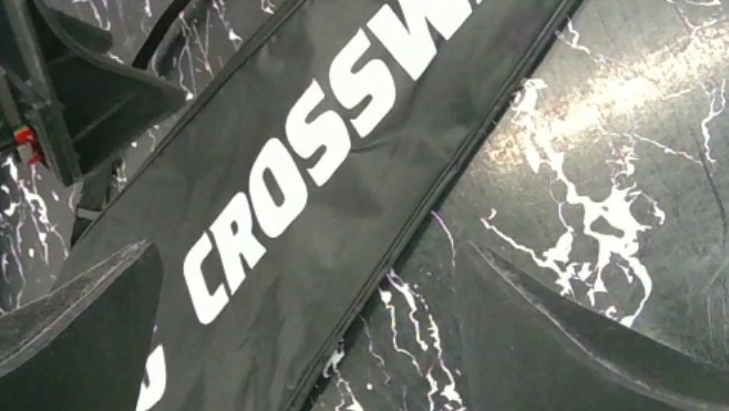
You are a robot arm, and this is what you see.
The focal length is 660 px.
### Which way is the bag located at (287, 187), left or right of the gripper jaws?
Left.

